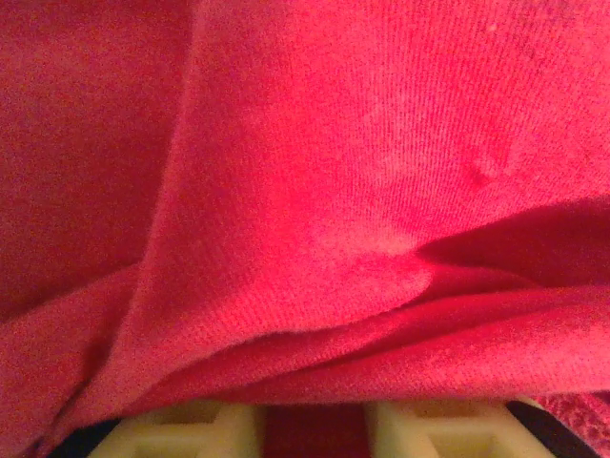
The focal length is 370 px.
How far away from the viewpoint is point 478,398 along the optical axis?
0.064 metres

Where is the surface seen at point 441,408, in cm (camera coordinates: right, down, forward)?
(2.3, 3.0, 6.3)

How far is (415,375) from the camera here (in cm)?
6.2

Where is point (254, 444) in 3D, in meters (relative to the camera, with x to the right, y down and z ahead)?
(-0.011, 0.042, 0.072)

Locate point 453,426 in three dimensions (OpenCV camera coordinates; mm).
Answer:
(23, 31, 59)

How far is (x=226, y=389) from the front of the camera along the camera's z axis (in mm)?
68

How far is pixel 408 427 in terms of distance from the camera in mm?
58

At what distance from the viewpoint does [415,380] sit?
6.2 cm

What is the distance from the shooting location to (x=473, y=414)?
61 millimetres

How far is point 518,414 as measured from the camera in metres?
0.061

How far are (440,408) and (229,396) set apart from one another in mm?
37

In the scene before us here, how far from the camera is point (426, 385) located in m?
0.061

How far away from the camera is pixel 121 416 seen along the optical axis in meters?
0.062
